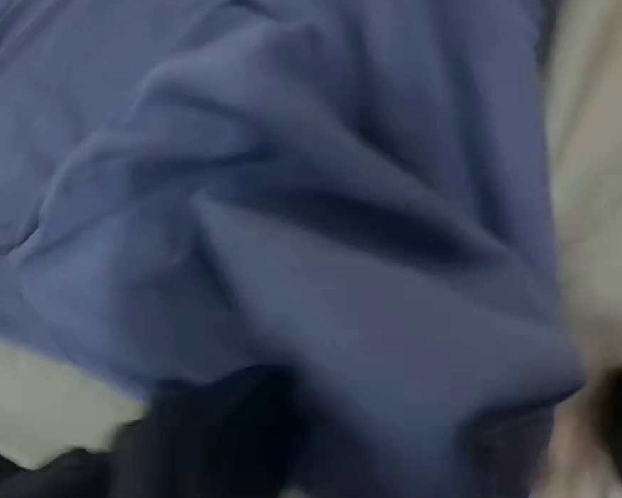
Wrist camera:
What's the range from the camera to the spot at pixel 556,80? (in centimeters) Leave out the unit.
9.6
I want to know how far the spot at pixel 461,73 is from the spot at pixel 213,212. (in centimeters) Leave out the unit.
8.8
Which is at a greater distance from the camera, the spot at pixel 213,212 or the spot at pixel 425,192?
spot at pixel 213,212
The spot at pixel 456,113 from the spot at pixel 425,192, distance? (in centimeters) Leave out the unit.
2.8
the depth at the spot at pixel 456,113? (in centimeters) Leave out the unit.
11.0
